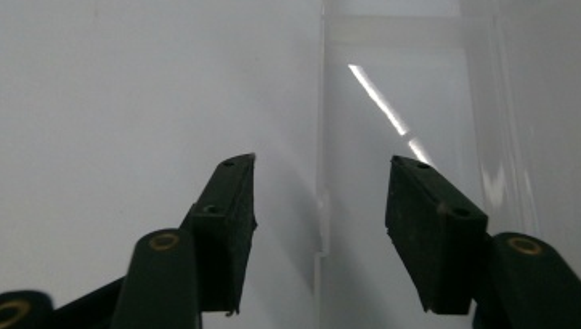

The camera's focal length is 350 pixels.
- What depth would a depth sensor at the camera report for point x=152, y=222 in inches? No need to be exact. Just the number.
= 6
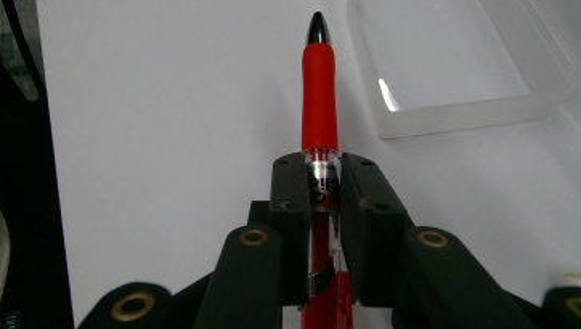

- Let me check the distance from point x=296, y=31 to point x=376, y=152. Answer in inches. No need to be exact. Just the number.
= 3
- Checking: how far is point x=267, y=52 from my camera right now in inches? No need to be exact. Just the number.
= 7
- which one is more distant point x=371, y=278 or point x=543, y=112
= point x=543, y=112
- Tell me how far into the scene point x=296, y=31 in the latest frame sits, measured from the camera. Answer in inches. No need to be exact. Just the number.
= 7
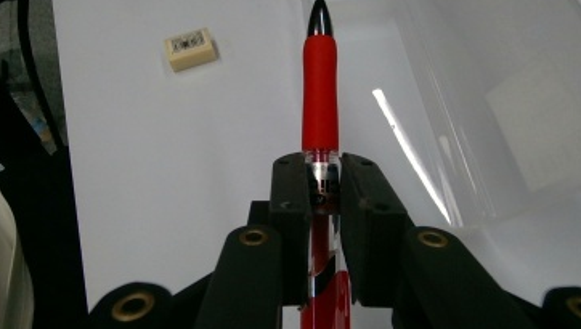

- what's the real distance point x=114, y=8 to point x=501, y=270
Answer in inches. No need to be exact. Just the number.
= 13
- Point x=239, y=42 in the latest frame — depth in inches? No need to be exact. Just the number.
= 10
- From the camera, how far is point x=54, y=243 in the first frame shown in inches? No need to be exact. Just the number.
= 6
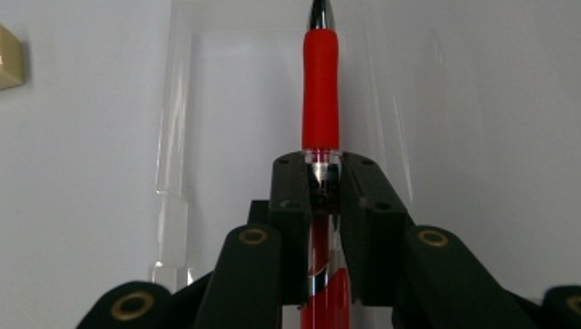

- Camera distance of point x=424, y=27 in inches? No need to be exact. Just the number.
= 6
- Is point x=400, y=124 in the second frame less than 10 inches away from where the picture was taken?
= Yes
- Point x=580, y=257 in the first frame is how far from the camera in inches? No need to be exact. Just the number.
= 5
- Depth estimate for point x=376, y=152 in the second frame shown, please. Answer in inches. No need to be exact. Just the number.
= 6
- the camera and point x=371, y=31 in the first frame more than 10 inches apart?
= No
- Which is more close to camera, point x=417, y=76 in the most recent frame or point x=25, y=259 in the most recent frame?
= point x=25, y=259 in the most recent frame
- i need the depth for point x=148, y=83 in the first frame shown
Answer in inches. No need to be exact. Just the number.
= 6
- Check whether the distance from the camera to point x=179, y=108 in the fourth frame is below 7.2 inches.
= Yes
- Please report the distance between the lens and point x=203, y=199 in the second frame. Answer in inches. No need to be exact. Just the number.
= 5
